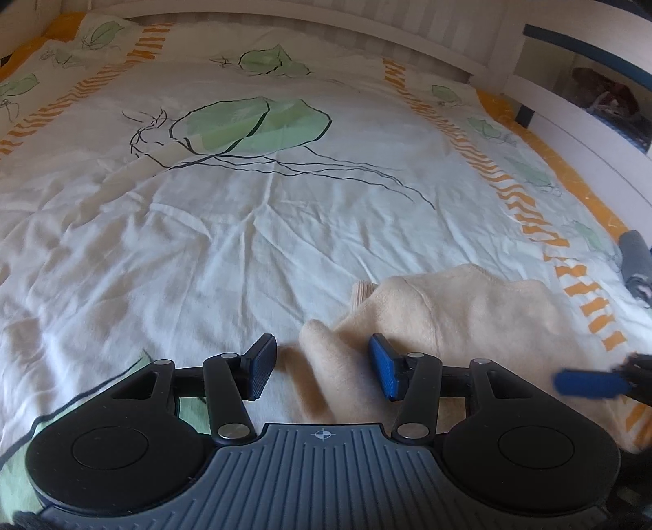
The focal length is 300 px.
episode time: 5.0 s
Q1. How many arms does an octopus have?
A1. An octopus has eight arms.

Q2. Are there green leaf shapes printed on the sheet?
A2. Yes, there are green leaves.

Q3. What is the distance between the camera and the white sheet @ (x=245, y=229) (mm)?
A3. Estimated at 206 mm.

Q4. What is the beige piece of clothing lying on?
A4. On the patterned white sheet.

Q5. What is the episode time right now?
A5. The episode time is 5.0 s.

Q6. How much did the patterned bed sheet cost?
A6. The photo doesn't show what the sheet cost, so I can't tell.

